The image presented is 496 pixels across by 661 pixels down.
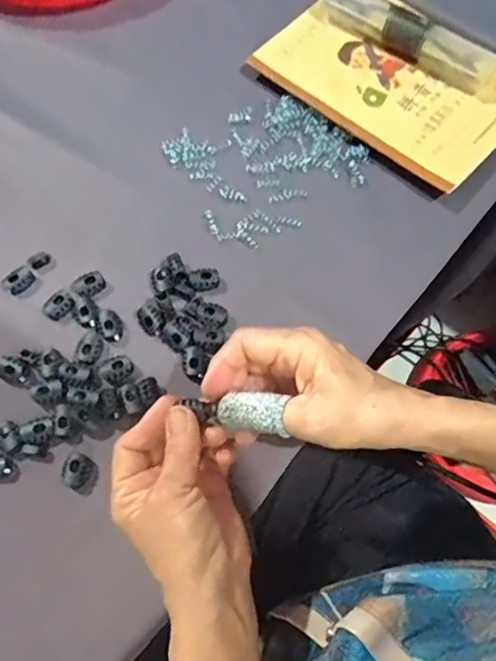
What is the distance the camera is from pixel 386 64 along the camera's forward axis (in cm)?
48.1

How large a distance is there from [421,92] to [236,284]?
0.230 m

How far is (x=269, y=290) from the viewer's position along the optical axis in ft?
1.344

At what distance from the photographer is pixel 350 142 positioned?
1.485 ft

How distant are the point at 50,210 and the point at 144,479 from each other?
243 mm

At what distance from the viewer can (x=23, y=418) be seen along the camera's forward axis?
371 millimetres

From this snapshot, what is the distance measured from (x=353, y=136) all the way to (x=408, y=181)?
6.0cm

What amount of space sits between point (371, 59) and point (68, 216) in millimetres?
286

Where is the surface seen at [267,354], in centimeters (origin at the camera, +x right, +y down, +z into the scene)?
(1.1, 1.4, 30.6)

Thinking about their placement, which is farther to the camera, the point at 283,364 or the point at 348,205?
the point at 348,205

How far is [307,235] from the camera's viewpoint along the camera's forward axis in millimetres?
422

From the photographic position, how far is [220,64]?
0.505 metres

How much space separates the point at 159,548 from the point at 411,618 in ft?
0.480

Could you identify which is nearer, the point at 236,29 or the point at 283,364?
the point at 283,364

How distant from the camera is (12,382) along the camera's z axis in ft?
1.249

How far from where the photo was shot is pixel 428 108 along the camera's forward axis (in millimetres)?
458

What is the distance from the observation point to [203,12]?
544 mm

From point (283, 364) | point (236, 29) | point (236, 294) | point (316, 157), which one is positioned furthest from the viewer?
point (236, 29)

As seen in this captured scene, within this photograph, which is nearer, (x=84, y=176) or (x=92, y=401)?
(x=92, y=401)

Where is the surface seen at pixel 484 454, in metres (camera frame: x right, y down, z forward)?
(0.140, 0.073, 0.308)

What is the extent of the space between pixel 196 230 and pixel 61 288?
0.356ft

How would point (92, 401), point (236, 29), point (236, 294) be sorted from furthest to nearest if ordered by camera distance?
point (236, 29) → point (236, 294) → point (92, 401)

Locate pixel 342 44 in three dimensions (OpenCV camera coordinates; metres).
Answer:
(0.082, -0.242, 0.488)
